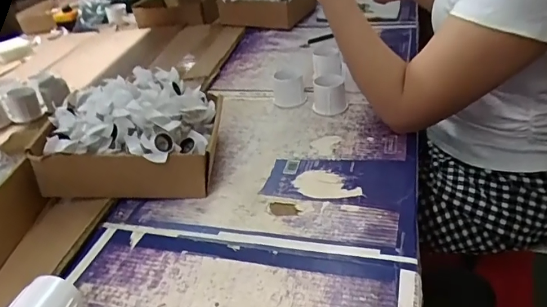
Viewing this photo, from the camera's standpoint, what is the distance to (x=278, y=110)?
2.387 ft

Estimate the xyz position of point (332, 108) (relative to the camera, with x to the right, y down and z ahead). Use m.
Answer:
(0.096, -0.072, 0.686)

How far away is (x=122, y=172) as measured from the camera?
0.513 metres

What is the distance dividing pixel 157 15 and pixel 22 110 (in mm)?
500

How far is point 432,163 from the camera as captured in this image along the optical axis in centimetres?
75.1

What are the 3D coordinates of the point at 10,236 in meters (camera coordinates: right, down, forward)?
(-0.303, 0.096, 0.495)

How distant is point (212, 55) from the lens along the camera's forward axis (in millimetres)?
1142

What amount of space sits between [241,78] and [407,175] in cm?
45.2

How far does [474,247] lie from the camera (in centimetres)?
70.7

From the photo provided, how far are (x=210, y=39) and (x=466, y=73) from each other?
29.02 inches

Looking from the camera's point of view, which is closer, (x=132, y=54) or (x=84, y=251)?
(x=84, y=251)

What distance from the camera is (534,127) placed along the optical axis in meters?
0.622

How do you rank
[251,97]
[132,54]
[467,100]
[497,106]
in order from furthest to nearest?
1. [132,54]
2. [251,97]
3. [497,106]
4. [467,100]

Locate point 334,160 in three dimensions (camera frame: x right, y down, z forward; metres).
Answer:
(0.085, 0.010, 0.589)

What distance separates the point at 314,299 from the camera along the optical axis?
400mm

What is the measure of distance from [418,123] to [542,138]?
0.201 meters

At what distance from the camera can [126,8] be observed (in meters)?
1.248

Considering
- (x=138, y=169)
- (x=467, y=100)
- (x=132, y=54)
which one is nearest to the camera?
(x=138, y=169)

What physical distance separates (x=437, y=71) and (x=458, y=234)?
0.306 meters

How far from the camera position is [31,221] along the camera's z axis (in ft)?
1.728

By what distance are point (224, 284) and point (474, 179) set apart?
0.486 meters

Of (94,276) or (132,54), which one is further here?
(132,54)

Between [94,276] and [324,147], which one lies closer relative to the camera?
[94,276]
